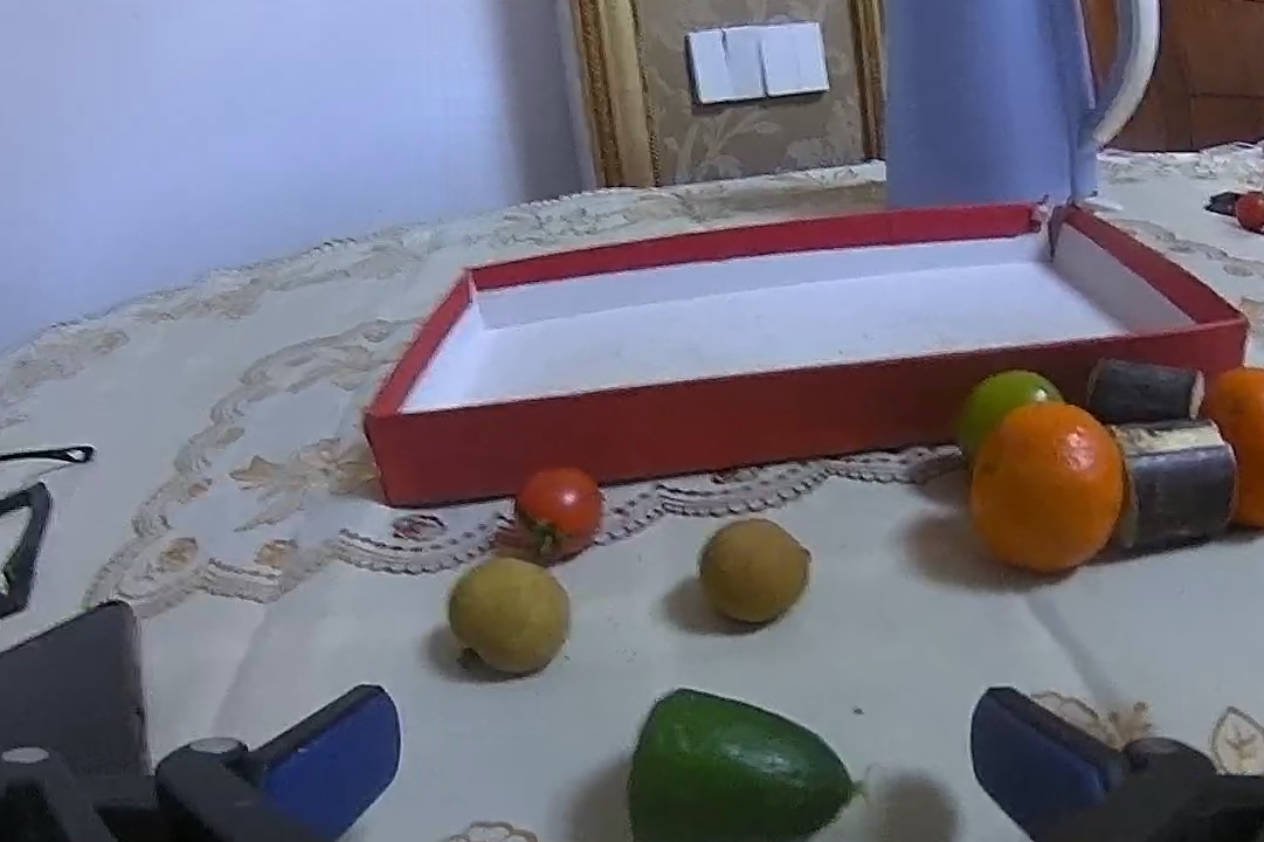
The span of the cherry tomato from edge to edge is 0.025 m.
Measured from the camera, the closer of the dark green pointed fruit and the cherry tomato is the dark green pointed fruit.
